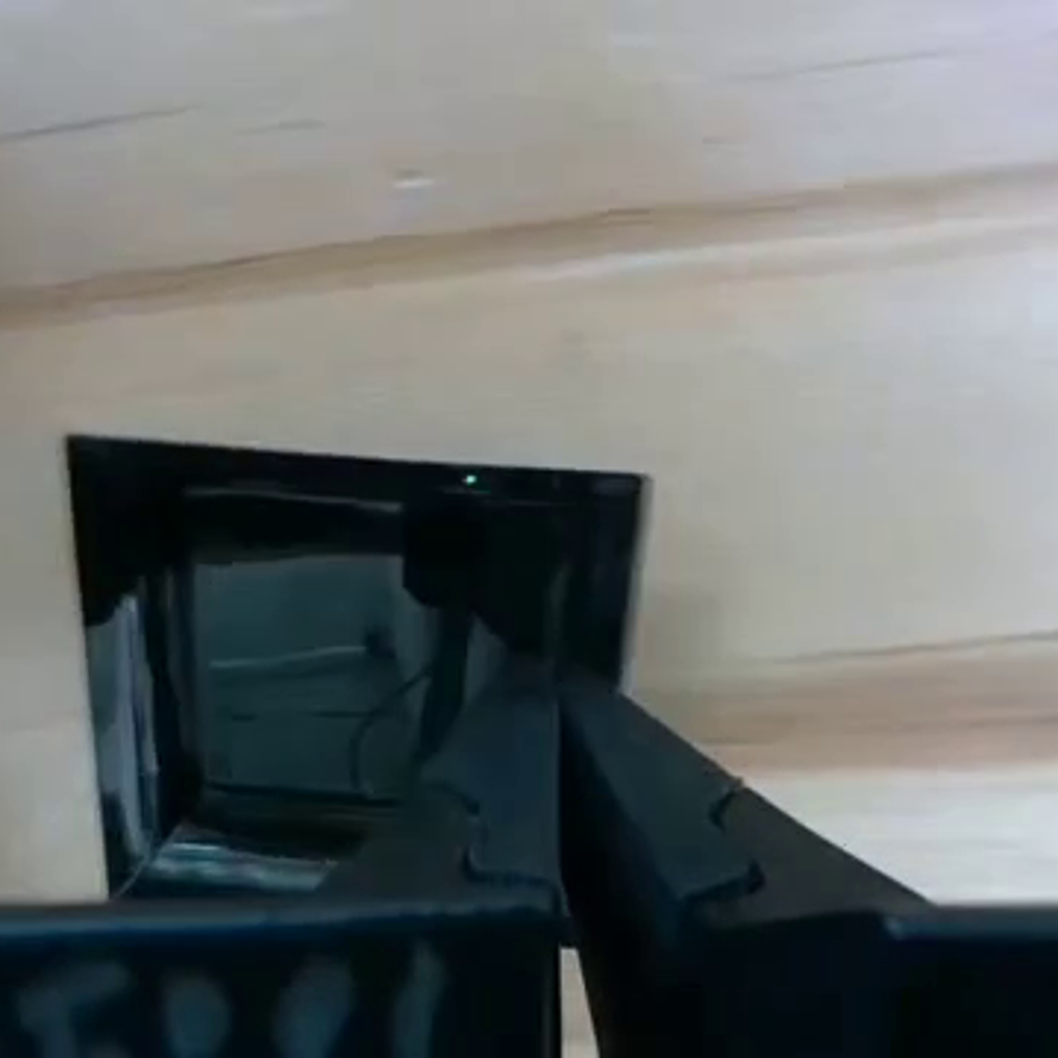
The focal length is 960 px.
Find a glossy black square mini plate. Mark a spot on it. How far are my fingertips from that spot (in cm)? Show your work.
Where the fingertips would meet: at (563, 704), depth ≈ 11.0 cm
Glossy black square mini plate: at (321, 589), depth ≈ 12.2 cm
Ahead = object depth - fingertip depth = 12.2 - 11.0 = 1.2 cm
Right of the fingertips ≈ -3.0 cm
Down from the fingertips ≈ -1.2 cm
Total distance = √(ahead² + right² + down²) = √(1.2² + (-3.0)² + (-1.2)²) = 3.4 cm
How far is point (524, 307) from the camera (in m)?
0.11
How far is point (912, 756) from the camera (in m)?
0.12
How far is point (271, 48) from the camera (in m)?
0.10
